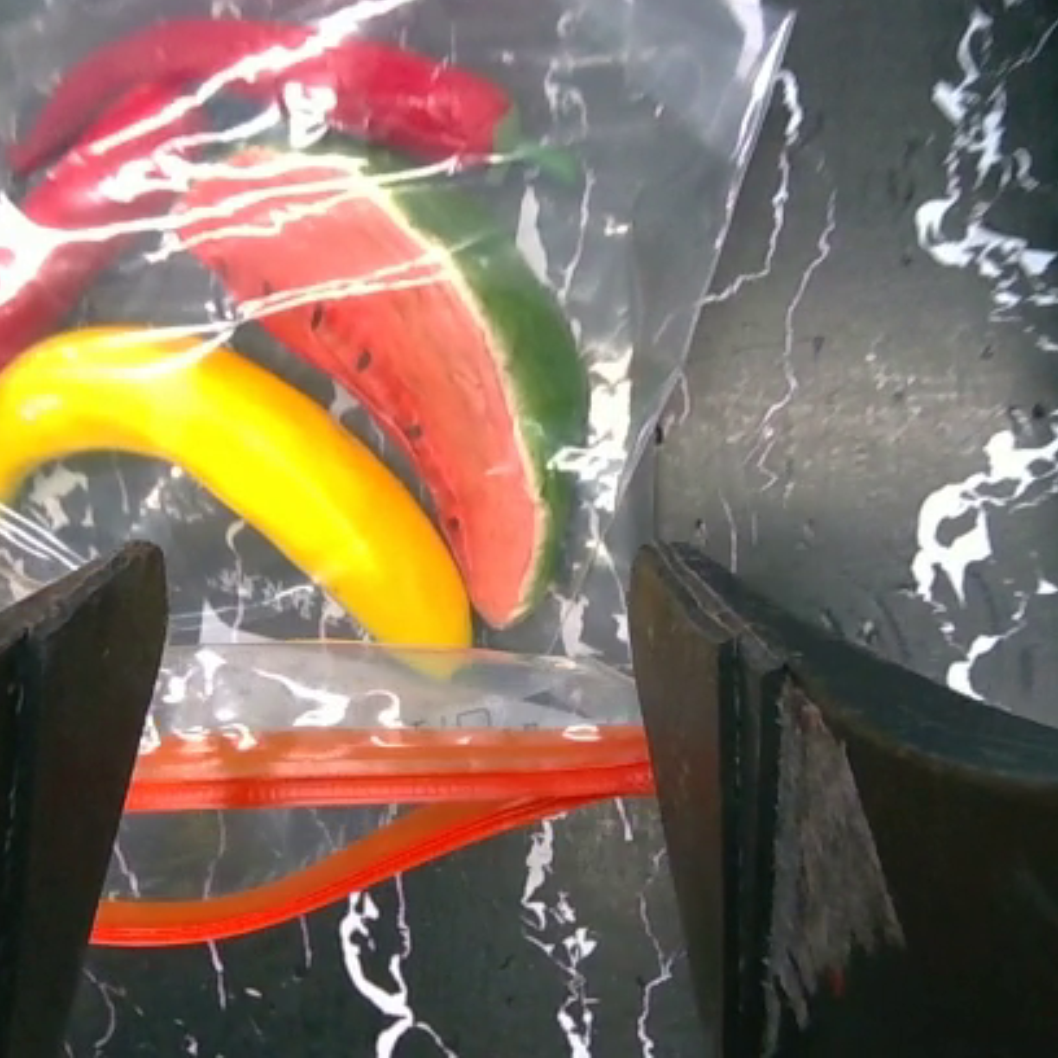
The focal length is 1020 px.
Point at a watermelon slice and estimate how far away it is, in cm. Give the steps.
Location: (385, 278)
Endpoints: (276, 151), (566, 514)
Span in pixels = √((566 - 276)² + (514 - 151)²) = 465 px
Real span ≈ 11.6 cm
Distance from the camera = focal length · real span / span in pixels = 1020 · 11.6 / 465 = 25.4 cm
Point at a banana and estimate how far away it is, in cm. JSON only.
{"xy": [130, 390], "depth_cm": 26.4}
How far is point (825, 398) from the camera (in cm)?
24.5
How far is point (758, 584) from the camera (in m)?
0.247
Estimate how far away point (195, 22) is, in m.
0.277
